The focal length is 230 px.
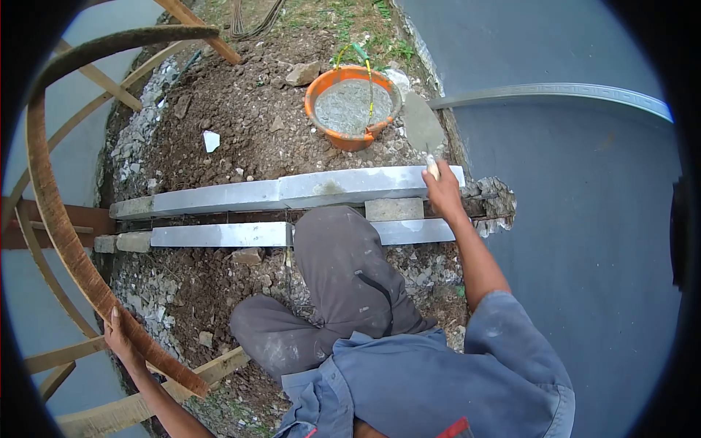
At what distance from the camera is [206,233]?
65.3 cm

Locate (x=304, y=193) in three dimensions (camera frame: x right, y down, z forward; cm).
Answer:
(-12.1, -12.0, 67.0)

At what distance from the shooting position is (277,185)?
685 millimetres

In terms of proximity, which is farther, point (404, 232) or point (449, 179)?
point (404, 232)

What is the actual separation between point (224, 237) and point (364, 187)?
0.474 meters

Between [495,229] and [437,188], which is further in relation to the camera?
[495,229]

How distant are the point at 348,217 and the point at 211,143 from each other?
0.692m

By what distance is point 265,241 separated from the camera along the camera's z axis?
26.21 inches

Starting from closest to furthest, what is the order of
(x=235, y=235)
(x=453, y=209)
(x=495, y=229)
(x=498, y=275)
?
1. (x=498, y=275)
2. (x=453, y=209)
3. (x=495, y=229)
4. (x=235, y=235)

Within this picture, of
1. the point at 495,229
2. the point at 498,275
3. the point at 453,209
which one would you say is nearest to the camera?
the point at 498,275

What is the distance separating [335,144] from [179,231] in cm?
64.7

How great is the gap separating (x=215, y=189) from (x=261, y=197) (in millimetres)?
192

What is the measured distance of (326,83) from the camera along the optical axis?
60.5 cm

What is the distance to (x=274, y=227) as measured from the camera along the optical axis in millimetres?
674

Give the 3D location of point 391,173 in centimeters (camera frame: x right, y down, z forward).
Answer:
(14.4, -18.0, 66.4)

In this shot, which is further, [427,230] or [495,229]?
[427,230]

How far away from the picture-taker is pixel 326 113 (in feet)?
2.004

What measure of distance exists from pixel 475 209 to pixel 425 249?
25.7cm

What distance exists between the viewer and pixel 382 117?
616 millimetres

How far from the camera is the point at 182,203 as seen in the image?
69.7cm

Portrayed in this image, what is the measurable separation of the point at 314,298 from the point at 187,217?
843mm

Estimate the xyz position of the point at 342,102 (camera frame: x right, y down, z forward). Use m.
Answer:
(-0.007, -0.403, 0.614)

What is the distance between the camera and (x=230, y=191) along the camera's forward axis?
0.712 m
